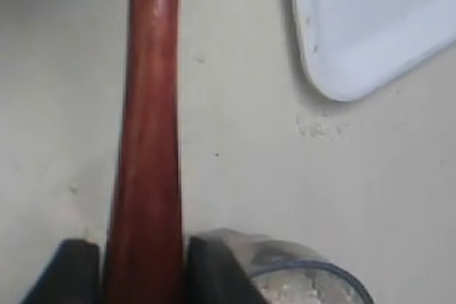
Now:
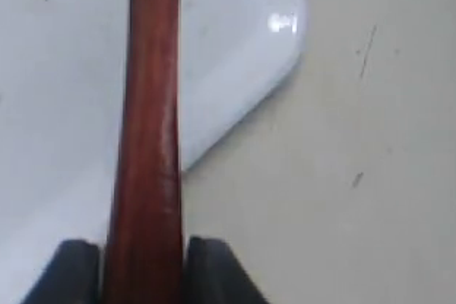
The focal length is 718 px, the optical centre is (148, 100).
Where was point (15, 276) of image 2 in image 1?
[367, 66]
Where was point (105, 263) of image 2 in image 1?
on the gripper
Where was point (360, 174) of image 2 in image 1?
out of view
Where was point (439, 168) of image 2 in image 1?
out of view
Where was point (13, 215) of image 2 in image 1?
[378, 26]
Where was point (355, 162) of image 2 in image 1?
out of view
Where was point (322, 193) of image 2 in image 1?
out of view
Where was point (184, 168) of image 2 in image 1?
out of view
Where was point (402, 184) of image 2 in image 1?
out of view
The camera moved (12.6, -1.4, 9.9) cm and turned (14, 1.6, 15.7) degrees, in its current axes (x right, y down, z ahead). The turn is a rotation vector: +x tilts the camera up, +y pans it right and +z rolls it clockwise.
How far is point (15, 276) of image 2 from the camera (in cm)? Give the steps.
Same point in image 1: (367, 66)
Lens distortion: small
With the camera's turn undone = (367, 66) rotated by (-14, -1.6, -15.7) degrees = (354, 185)
Disparity in x = 354 − 15 = 339 px
Pixels from centre = 354 − 148 = 206 px
Depth = (focal length × move right − pixels from centre × move ahead) ÷ disparity = (718 × 12.6 − 206 × 9.9) ÷ 339 = (9046.8 − 2039.4) ÷ 339 = 7007.4 ÷ 339 = 20.7 cm
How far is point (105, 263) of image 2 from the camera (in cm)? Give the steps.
Same point in image 1: it moves with the camera, so can't triangulate
Estimated depth ≈ 10.4 cm
